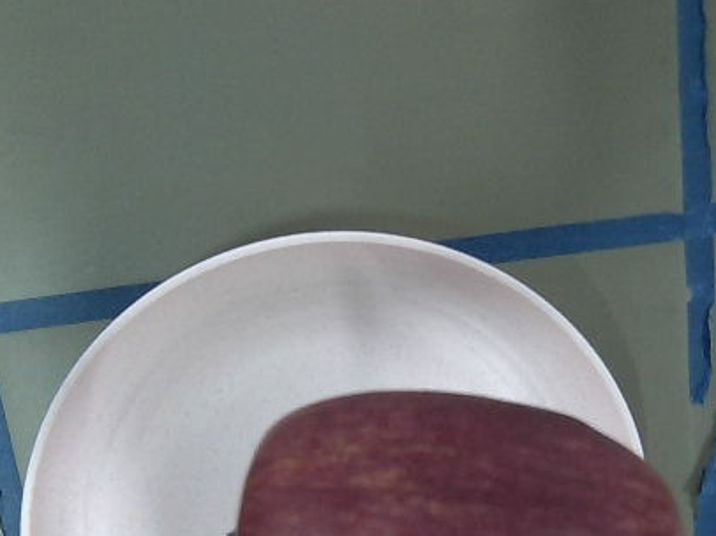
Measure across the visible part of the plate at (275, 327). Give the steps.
True span ≈ 17.3 cm
Edges: (21, 518), (549, 305)
Span in the image = √((549 − 21)² + (518 − 305)²) = 569 px
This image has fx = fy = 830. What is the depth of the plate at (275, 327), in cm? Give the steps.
Depth = focal length × true span / span in the image = 830 × 17.3 / 569 = 25.2 cm
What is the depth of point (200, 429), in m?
0.273
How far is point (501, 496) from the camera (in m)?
0.115
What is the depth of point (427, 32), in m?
0.256
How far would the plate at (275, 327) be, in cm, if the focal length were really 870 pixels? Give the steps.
Depth = focal length × true span / span in the image = 870 × 17.3 / 569 = 26.5 cm
